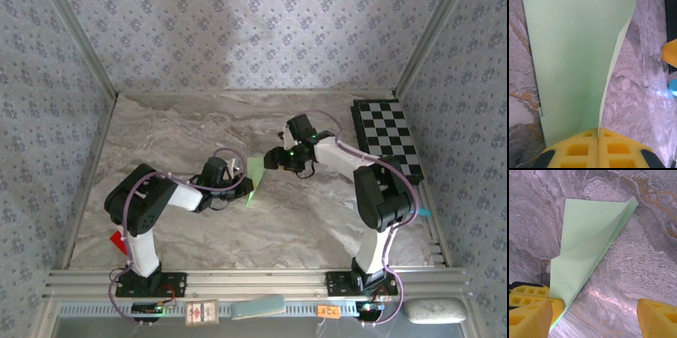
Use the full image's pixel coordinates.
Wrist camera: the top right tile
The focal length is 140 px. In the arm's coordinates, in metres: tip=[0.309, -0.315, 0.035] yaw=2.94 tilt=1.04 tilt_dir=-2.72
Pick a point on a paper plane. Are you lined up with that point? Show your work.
Paper plane: pixel (569, 70)
Where the gripper would land if lowered vertically: (580, 132)
Gap right in the image ≈ -0.012 m
Gap up in the image ≈ 0.045 m
Image right, in the arm's axes = (cos(yaw), sin(yaw)) = (cos(2.94), sin(2.94)) = (-0.980, 0.200)
Image up, in the arm's axes = (-sin(yaw), cos(yaw)) = (-0.200, -0.980)
Move = gap right × image right + gap up × image up = -0.012 × (-0.980, 0.200) + 0.045 × (-0.200, -0.980) = (0.003, -0.046) m
Goal = tip + move = (0.309, -0.315) + (0.003, -0.046) = (0.312, -0.361) m
Length of the move = √(0.003² + (-0.046)²) = 0.046 m
Lined up (within 0.02 m)? 0.046 ≥ 0.02, so no
